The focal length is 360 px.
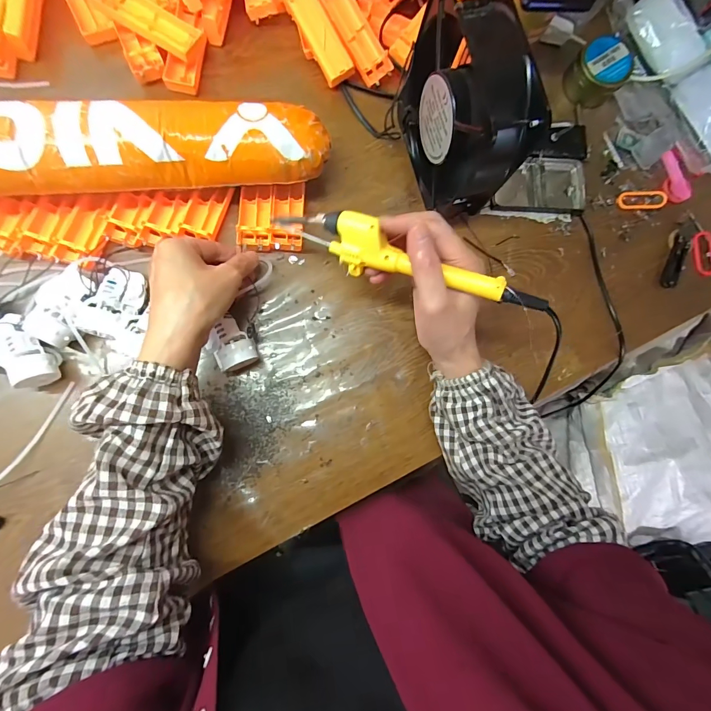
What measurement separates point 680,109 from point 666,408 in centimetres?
40.6

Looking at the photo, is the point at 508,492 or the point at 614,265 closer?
the point at 508,492

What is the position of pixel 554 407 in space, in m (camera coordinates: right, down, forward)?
(0.321, 0.083, 0.580)

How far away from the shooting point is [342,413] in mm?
377

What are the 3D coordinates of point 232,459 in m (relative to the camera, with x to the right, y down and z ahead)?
(-0.124, 0.105, 0.362)

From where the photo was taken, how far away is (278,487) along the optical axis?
0.36 metres

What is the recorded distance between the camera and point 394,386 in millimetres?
389

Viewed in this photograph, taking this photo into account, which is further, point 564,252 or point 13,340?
point 564,252

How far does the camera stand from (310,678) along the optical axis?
0.710 feet

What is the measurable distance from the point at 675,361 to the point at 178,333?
669mm

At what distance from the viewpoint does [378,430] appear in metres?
0.38

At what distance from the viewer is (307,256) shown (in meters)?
0.39

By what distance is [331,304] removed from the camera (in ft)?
1.28

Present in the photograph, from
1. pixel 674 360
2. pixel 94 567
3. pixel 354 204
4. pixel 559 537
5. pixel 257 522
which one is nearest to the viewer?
pixel 94 567

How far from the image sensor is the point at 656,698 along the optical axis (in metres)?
0.17

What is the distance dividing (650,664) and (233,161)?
0.44 m

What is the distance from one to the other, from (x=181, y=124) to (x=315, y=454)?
0.32 m

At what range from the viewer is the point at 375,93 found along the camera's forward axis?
1.364ft

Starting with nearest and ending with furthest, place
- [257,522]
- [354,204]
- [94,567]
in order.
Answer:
[94,567] → [257,522] → [354,204]

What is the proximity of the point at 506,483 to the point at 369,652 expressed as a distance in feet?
0.59

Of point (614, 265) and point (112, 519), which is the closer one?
point (112, 519)

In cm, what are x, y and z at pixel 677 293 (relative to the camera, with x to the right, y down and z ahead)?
(38.3, -7.3, 42.8)

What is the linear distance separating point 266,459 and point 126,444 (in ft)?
0.47
